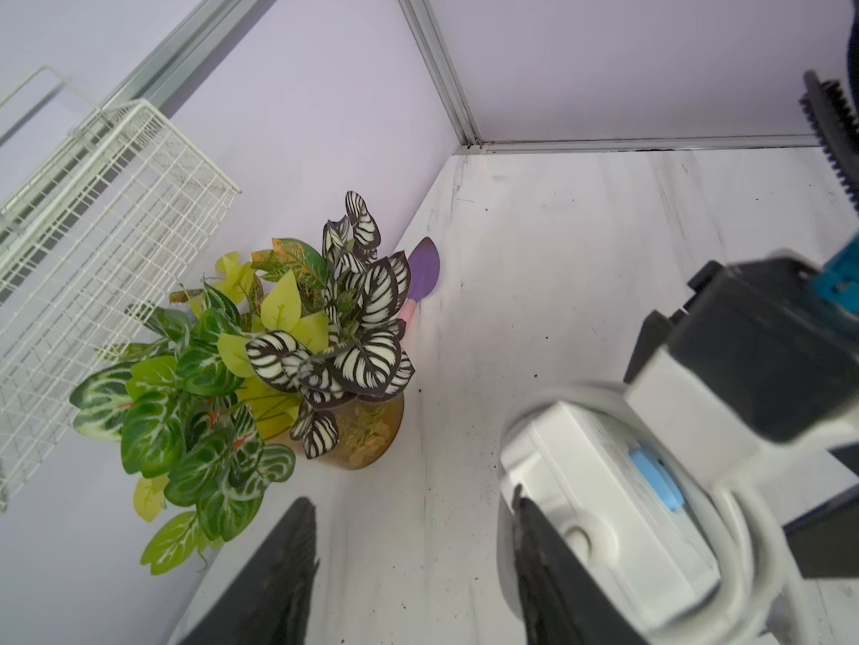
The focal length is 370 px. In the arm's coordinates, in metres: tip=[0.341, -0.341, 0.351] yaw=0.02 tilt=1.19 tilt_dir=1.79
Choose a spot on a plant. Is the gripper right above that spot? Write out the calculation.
Plant: pixel (240, 375)
Where the gripper would land: (593, 594)
Gap right in the picture ~ -0.205 m
Gap up in the picture ~ 0.132 m
Picture right, in the arm's axes = (cos(yaw), sin(yaw)) = (cos(0.02), sin(0.02)) = (1.000, 0.020)
Picture up, in the arm's axes = (-sin(yaw), cos(yaw)) = (-0.020, 1.000)
Move = gap right * picture right + gap up * picture up = -0.205 * (1.000, 0.020) + 0.132 * (-0.020, 1.000) = (-0.208, 0.128) m
Goal = tip + move = (0.341, -0.341) + (-0.208, 0.128) = (0.133, -0.213) m
Length of the move = sqrt((-0.208)**2 + 0.128**2) = 0.244 m
Lined up (within 0.02 m)? 0.244 >= 0.02, so no
